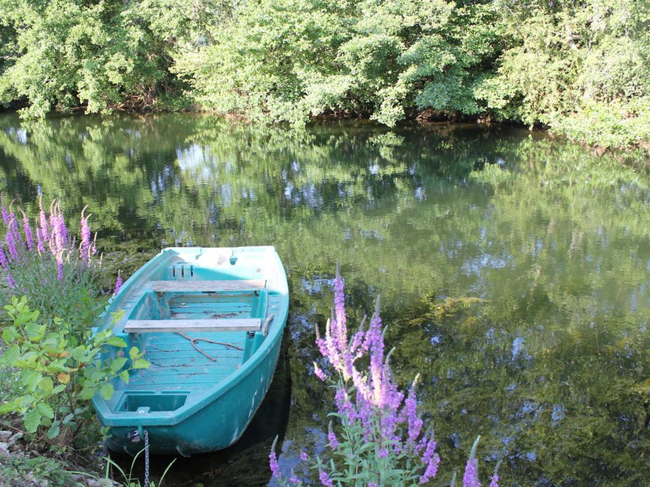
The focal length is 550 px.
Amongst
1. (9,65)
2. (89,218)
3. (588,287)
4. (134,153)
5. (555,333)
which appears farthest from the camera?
(9,65)

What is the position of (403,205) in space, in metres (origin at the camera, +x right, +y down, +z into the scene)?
(1.55, -0.76, 10.91)

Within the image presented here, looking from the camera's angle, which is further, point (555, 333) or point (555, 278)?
point (555, 278)

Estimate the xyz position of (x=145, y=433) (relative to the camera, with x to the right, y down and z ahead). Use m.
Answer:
(-1.14, 1.20, 3.48)

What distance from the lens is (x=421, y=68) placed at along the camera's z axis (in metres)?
19.3

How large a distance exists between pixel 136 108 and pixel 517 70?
20.8 metres

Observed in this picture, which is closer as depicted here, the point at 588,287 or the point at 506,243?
the point at 588,287

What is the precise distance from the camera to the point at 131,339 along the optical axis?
4570 millimetres

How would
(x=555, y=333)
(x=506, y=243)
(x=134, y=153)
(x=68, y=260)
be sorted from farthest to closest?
(x=134, y=153) → (x=506, y=243) → (x=555, y=333) → (x=68, y=260)

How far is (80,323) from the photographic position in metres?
4.34

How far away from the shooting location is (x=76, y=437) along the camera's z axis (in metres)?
3.74

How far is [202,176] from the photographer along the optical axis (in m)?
13.6

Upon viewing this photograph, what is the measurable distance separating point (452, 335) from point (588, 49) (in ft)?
50.6

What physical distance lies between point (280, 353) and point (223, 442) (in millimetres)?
1548

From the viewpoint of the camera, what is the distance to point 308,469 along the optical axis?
12.9 ft

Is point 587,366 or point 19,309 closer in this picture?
point 19,309

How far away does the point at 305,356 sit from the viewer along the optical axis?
17.8 ft

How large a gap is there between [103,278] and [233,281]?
2.50m

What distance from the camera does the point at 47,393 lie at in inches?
110

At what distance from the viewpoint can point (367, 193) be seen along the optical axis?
1183cm

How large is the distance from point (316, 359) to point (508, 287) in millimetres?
2997

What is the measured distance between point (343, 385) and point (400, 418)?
0.34 meters

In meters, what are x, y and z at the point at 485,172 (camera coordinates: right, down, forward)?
(3.99, -1.75, 13.63)
